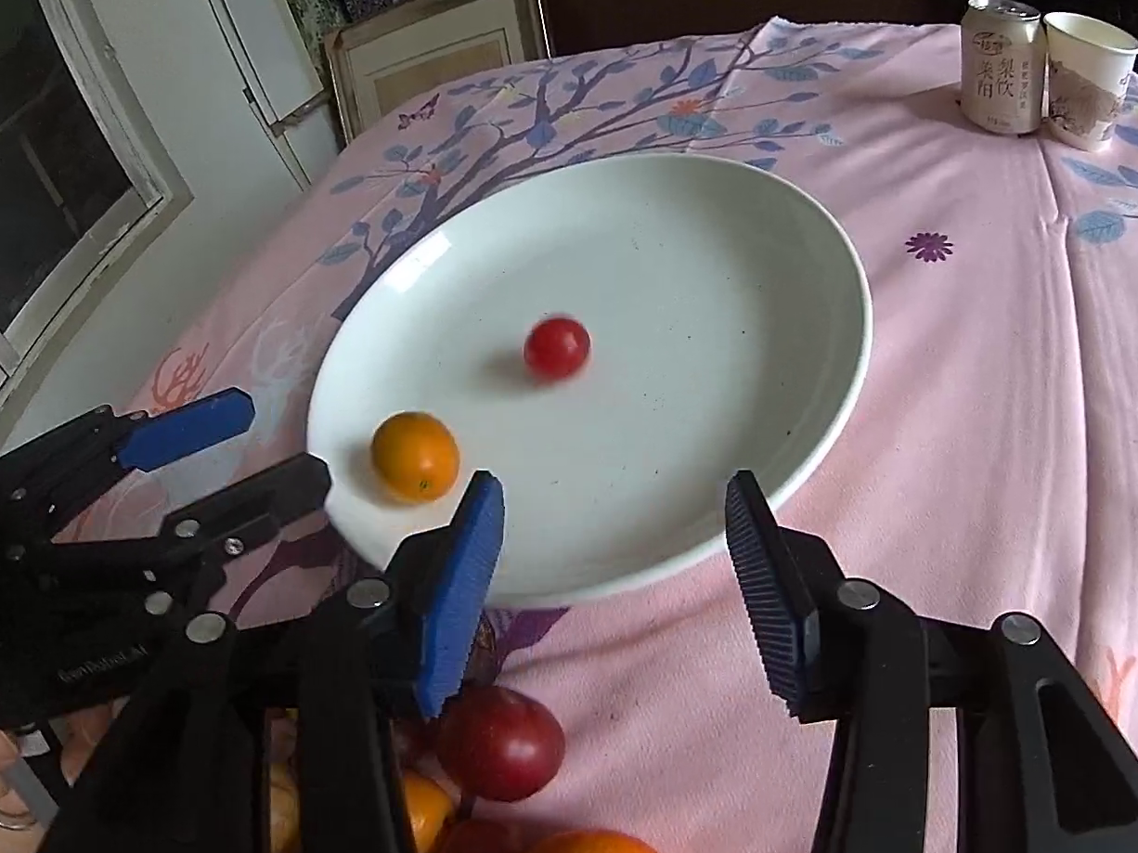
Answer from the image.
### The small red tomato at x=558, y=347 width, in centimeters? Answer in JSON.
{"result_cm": 3.0}

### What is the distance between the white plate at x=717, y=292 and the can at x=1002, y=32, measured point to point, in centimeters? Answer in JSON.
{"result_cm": 27.0}

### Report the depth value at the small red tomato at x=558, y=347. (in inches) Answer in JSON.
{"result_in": 9.7}

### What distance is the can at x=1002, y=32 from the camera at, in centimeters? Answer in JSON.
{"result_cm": 26.9}

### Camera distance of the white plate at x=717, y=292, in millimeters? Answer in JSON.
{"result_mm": 269}

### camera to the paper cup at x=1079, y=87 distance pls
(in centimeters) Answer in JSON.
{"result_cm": 25.6}

